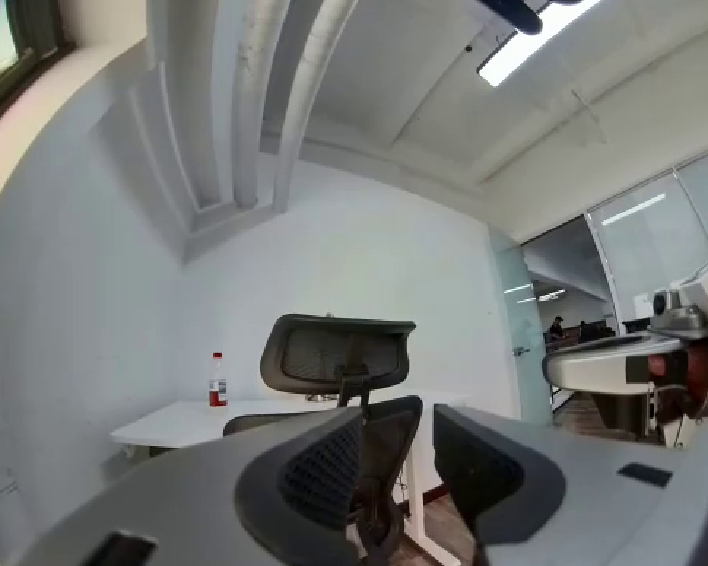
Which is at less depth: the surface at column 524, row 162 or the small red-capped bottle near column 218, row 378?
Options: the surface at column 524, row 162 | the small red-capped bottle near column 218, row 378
the small red-capped bottle near column 218, row 378
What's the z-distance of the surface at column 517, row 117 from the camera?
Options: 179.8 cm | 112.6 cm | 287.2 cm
179.8 cm
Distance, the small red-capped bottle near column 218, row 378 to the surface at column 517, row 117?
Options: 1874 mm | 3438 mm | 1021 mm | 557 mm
3438 mm
